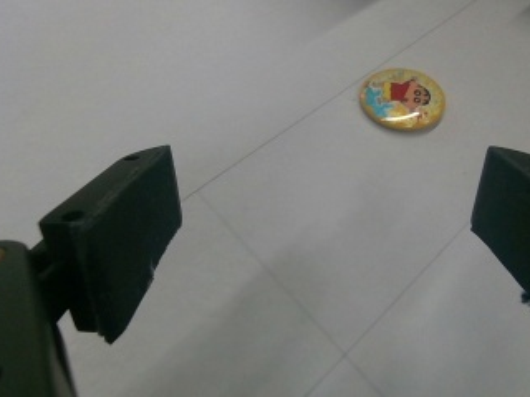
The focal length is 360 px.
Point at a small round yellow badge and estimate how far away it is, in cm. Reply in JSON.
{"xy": [401, 95], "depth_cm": 18.6}
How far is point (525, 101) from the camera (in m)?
0.195
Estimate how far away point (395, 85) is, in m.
0.190
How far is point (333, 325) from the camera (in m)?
0.135
